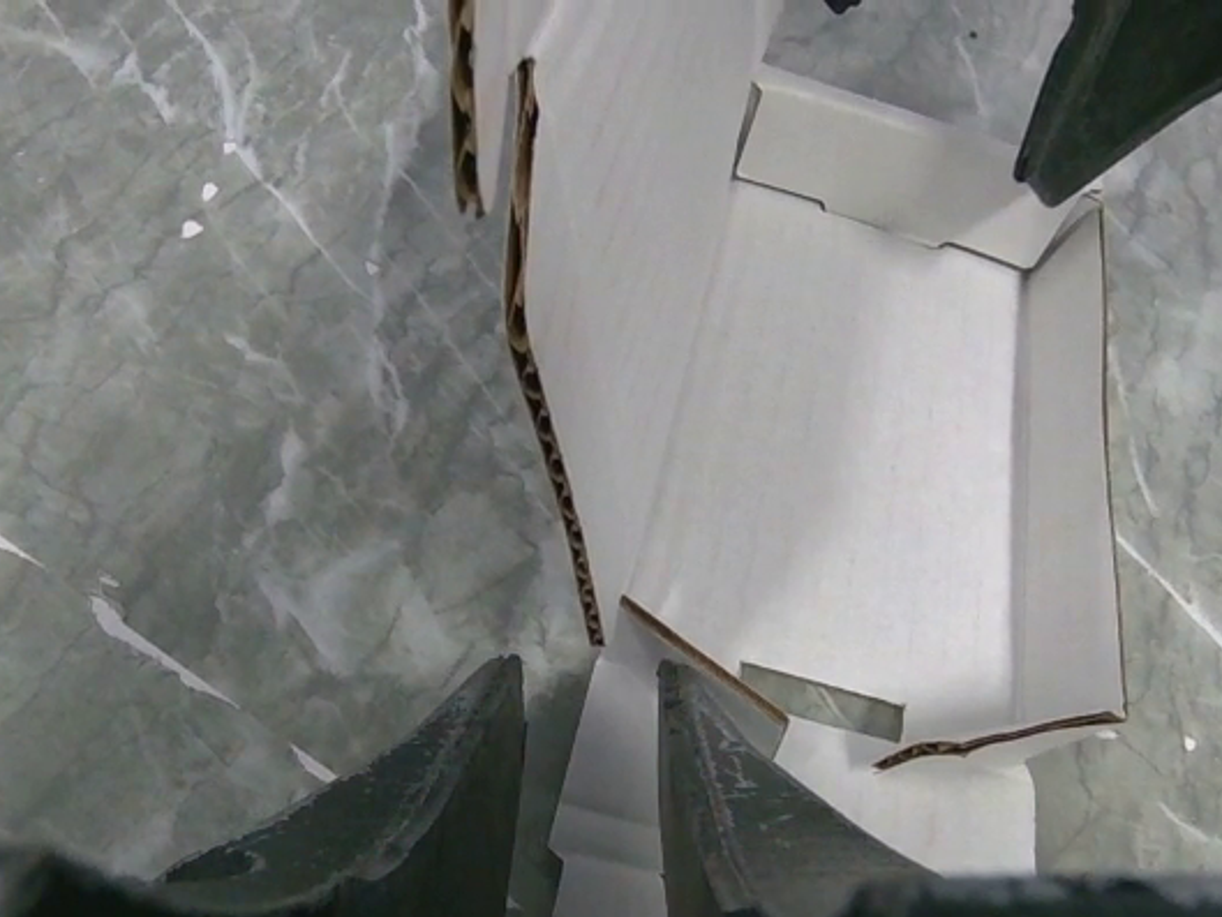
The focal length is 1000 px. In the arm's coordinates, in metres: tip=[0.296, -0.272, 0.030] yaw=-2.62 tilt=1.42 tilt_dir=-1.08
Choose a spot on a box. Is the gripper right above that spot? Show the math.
Box: at (807, 299)
Going straight down, the gripper lands at: (577, 714)
Error right in the image ≈ 0.045 m
Error up in the image ≈ 0.095 m
Image right, in the arm's axes = (cos(yaw), sin(yaw)) = (cos(-2.62), sin(-2.62)) = (-0.867, -0.498)
Image up, in the arm's axes = (-sin(yaw), cos(yaw)) = (0.498, -0.867)
Move = error right × image right + error up × image up = 0.045 × (-0.867, -0.498) + 0.095 × (0.498, -0.867) = (0.008, -0.105) m
Target = tip + move = (0.296, -0.272) + (0.008, -0.105) = (0.304, -0.377) m
Length of the move = √(0.008² + (-0.105)²) = 0.105 m
Lined up (within 0.02 m)? 0.105 ≥ 0.02, so no
